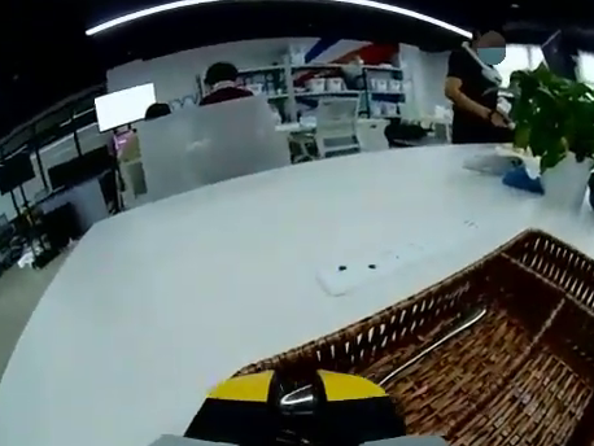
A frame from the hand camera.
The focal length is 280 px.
The distance between the lens and the spot at column 103, row 126 is 76 inches.
Of the pair the spot at column 118, row 291 and the spot at column 356, row 294, the one farther out is the spot at column 118, row 291.
Comparing the spot at column 166, row 367 with the spot at column 311, row 246, the object at greater depth is the spot at column 311, row 246.
From the lens, the spot at column 415, row 164 is about 30 inches away.
In this image, the depth of the spot at column 110, row 162 is roughly 133 inches.
